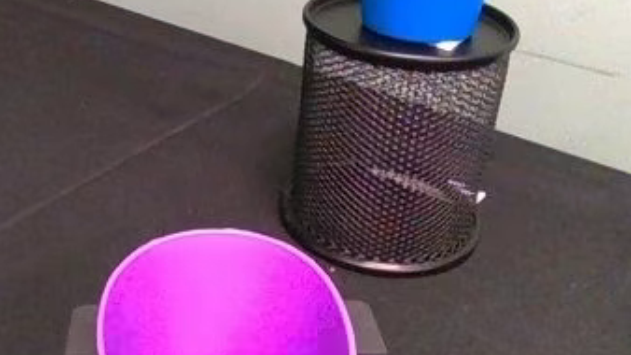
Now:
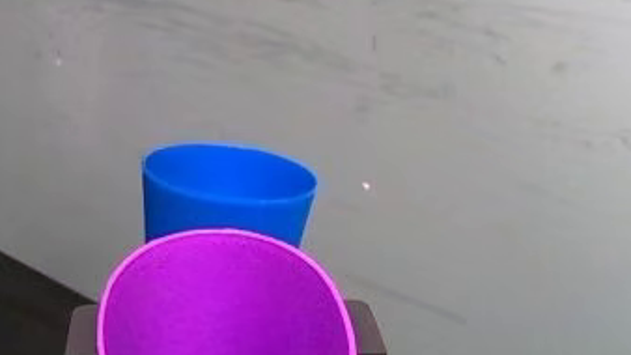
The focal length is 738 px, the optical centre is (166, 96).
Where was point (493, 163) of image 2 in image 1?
out of view
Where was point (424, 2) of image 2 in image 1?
out of view
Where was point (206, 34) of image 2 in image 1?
out of view
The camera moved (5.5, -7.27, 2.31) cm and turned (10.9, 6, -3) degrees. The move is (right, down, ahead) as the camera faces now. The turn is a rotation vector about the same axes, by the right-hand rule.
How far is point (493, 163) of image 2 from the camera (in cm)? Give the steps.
Same point in image 1: out of view, so can't triangulate
Depth by eye: about 59.0 cm
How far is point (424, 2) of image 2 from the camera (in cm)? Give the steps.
Same point in image 1: out of view, so can't triangulate
Depth by eye: about 60.7 cm
